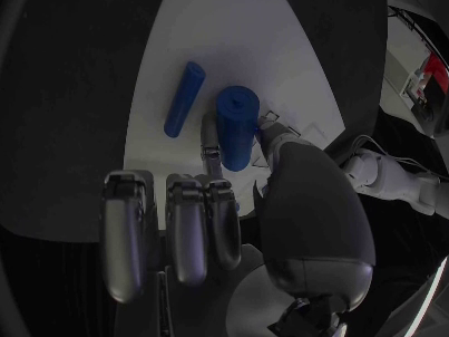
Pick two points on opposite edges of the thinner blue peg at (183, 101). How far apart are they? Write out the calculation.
Physical size ~ 5.2 cm
Endpoints: (169, 137), (198, 65)
Size in the image = sqrt((198 - 169)**2 + (137 - 65)**2) = 78 px
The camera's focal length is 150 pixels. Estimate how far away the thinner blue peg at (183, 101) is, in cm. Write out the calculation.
Distance = focal length * physical size / size in the image = 150 * 5.2 / 78 = 10.0 cm
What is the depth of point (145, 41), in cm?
7.3
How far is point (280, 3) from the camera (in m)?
0.085
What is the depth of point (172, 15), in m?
0.068
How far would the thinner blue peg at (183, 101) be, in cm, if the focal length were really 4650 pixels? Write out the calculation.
Distance = focal length * physical size / size in the image = 4650 * 5.2 / 78 = 310.0 cm
